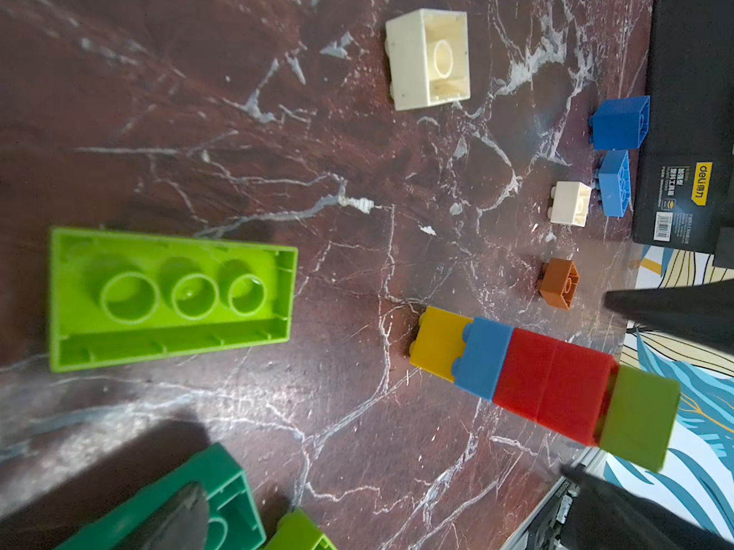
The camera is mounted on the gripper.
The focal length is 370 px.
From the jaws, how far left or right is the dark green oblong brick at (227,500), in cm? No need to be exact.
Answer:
left: 5 cm
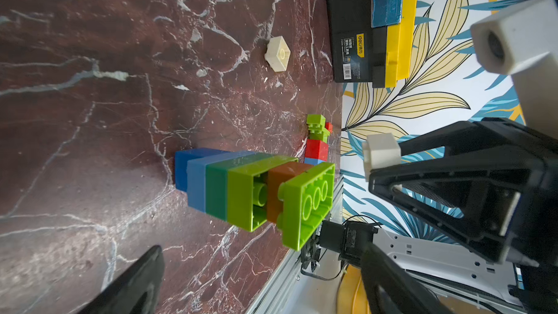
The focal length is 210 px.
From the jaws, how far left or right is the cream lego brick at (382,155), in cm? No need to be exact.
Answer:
right: 8 cm
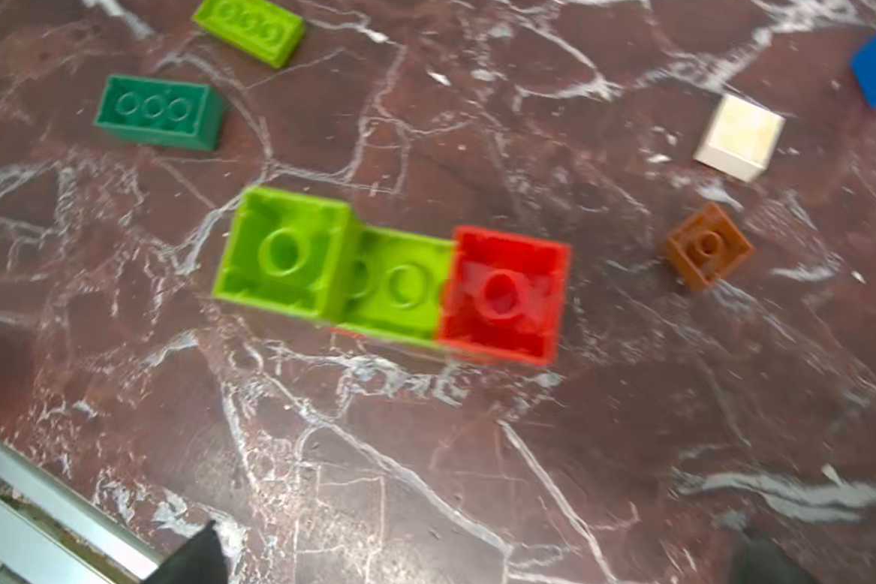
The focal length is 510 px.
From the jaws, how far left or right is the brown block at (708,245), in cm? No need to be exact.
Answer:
right: 12 cm
